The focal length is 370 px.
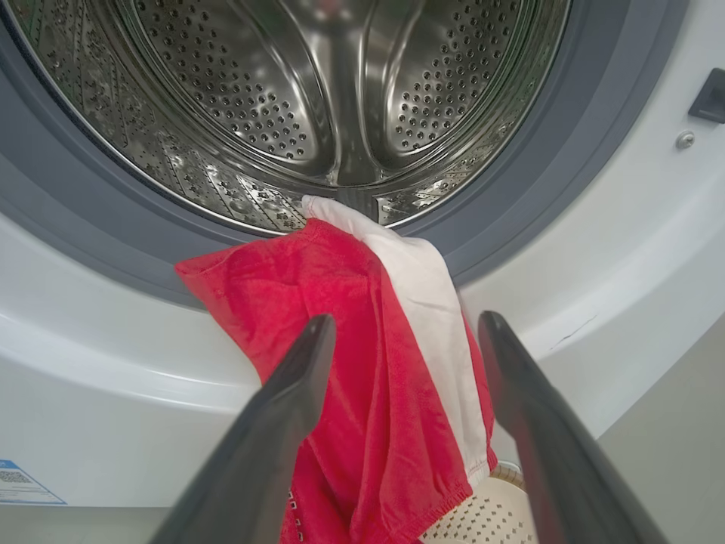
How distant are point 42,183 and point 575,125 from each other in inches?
10.13

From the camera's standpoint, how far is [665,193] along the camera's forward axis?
7.04 inches

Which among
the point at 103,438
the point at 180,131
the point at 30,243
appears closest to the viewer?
the point at 30,243

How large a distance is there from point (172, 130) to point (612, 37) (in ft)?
1.55

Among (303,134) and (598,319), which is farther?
(303,134)

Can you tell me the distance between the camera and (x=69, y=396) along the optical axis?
252 millimetres

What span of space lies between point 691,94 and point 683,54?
20mm

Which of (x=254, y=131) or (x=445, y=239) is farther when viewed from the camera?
(x=254, y=131)

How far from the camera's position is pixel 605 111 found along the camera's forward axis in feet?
0.51

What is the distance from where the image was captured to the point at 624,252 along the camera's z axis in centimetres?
19.9

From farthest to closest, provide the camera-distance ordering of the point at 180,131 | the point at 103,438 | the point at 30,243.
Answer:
1. the point at 180,131
2. the point at 103,438
3. the point at 30,243

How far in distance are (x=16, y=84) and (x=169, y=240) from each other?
0.11 m

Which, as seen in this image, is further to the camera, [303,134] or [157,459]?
[303,134]

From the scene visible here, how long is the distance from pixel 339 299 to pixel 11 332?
188mm

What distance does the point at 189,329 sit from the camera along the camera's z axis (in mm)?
241

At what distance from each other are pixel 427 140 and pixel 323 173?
15.9 centimetres

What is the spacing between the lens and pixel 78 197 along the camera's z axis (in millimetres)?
206

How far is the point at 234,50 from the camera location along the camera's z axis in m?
0.45

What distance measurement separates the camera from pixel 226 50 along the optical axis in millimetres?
449

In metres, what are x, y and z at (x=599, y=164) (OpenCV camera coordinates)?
(0.118, -0.054, 0.171)

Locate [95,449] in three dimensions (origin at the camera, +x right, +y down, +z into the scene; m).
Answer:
(-0.200, 0.133, 0.297)

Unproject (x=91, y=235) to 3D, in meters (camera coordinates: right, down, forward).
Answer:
(-0.138, -0.019, 0.201)

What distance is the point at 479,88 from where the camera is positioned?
48.8 cm
